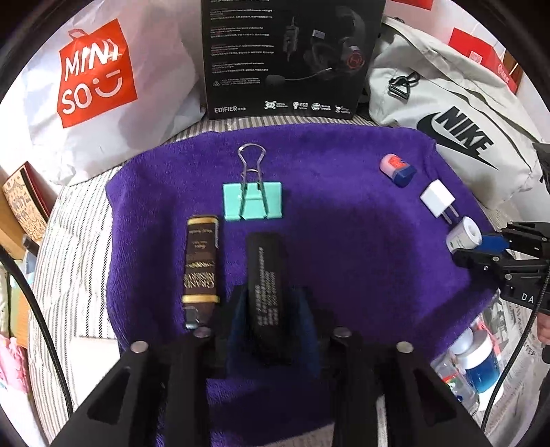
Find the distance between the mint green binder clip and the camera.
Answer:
It's about 0.148 m away.
